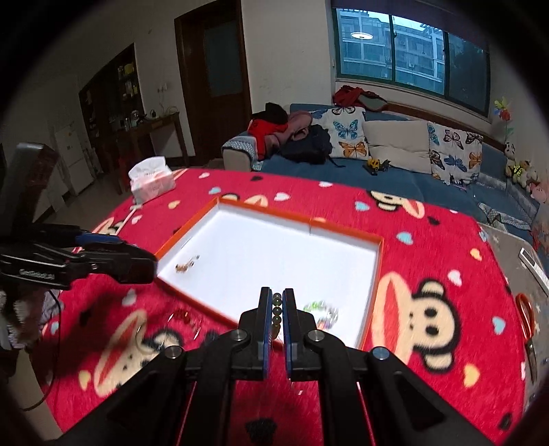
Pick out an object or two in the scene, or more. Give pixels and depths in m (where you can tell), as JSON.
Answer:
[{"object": "small trinket", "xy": [187, 266], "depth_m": 0.301}, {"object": "tissue box", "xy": [150, 181], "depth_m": 0.457}, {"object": "colourful bead bracelet", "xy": [322, 312]}]

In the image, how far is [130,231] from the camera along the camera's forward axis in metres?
0.389

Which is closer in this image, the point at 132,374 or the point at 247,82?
the point at 132,374

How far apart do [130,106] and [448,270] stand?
3841mm

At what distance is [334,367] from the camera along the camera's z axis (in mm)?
58

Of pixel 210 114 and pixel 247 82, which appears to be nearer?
pixel 247 82

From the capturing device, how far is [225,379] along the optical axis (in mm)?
56

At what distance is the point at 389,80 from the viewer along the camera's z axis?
1.673 metres

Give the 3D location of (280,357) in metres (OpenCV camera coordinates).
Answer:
(0.006, 0.128, 0.200)

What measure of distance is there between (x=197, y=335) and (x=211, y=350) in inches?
7.14

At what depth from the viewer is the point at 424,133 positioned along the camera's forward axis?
4.026ft

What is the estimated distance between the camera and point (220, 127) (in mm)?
2259

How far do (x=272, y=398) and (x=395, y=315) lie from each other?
6.86 inches

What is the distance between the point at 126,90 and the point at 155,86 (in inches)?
33.62

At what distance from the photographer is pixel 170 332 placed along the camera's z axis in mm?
221

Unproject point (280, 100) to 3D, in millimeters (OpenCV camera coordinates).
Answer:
(56, -1317, 1717)

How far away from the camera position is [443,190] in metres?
1.088

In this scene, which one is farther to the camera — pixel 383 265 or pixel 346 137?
pixel 346 137
